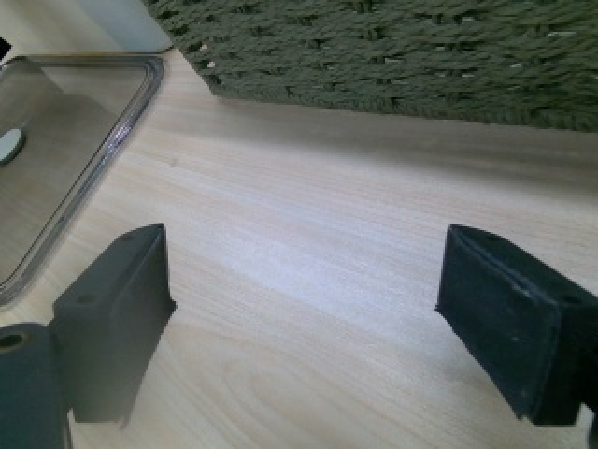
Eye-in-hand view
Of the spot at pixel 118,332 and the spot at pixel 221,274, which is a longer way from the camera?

spot at pixel 221,274

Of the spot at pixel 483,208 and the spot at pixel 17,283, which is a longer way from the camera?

spot at pixel 17,283

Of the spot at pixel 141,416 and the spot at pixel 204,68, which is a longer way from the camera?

spot at pixel 204,68

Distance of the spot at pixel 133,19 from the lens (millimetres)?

269

